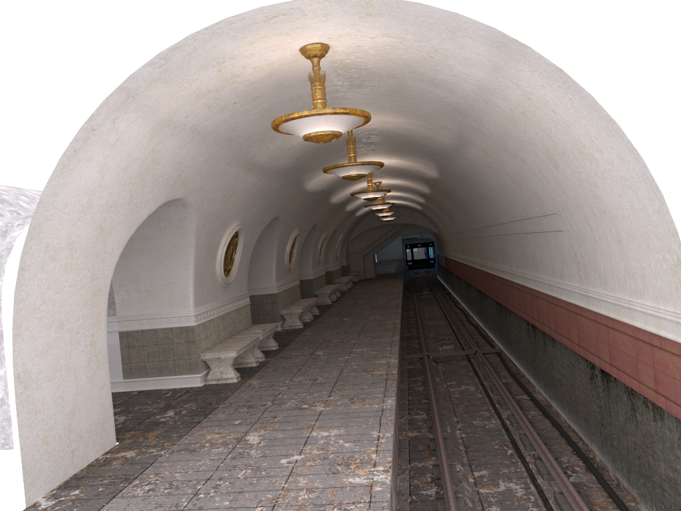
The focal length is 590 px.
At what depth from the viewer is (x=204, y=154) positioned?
7595mm

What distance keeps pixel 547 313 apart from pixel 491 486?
318 centimetres

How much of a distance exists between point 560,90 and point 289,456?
13.6 feet

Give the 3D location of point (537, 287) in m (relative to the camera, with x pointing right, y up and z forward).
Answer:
(3.31, -0.54, 9.90)

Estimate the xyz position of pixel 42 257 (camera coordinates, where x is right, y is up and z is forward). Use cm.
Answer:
(-271, -2, 537)

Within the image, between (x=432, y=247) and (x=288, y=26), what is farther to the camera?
(x=432, y=247)

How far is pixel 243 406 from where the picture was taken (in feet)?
25.8

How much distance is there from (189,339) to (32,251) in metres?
4.46

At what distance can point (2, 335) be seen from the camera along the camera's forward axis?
6879mm

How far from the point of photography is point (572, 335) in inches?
318

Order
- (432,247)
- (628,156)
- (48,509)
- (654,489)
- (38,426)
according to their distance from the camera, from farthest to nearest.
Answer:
(432,247)
(654,489)
(38,426)
(48,509)
(628,156)

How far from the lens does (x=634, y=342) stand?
19.1 feet

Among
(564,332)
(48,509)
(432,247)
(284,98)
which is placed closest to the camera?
(48,509)

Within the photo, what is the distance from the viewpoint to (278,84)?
268 inches

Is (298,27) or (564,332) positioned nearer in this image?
(298,27)

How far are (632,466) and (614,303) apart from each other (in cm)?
185

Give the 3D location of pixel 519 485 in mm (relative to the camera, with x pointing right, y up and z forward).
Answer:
(2212, -2847, 7307)

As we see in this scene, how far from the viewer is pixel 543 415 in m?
9.57

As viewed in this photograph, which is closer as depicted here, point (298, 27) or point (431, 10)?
point (431, 10)

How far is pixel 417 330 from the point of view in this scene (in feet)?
63.7

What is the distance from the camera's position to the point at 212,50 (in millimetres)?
5295

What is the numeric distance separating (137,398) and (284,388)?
2.29 meters
